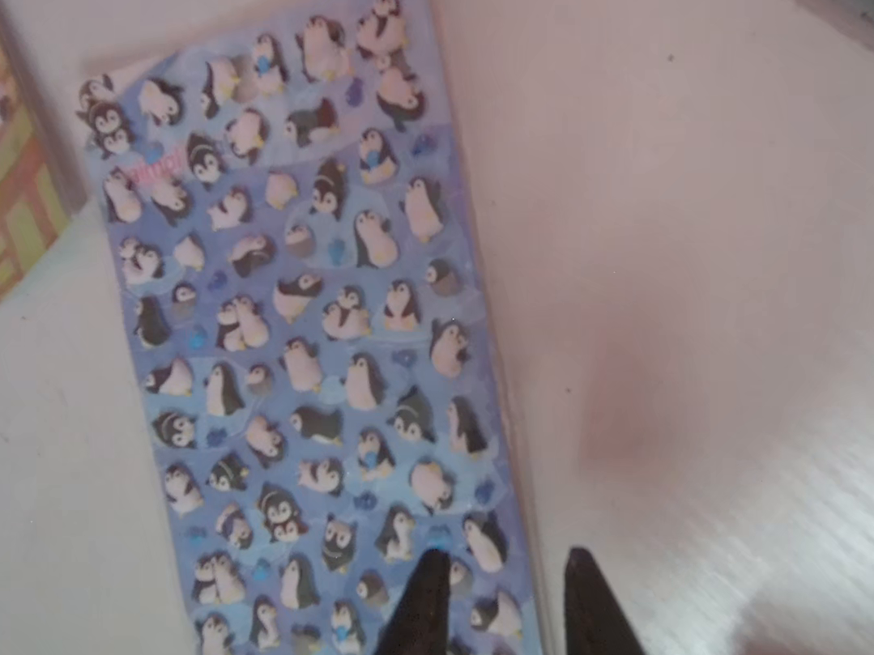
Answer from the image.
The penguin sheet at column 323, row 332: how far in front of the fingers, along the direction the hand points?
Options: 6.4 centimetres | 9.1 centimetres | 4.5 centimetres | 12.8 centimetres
4.5 centimetres

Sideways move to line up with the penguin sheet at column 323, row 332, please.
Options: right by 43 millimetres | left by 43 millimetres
left by 43 millimetres

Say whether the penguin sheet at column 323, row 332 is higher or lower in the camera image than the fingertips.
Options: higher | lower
higher

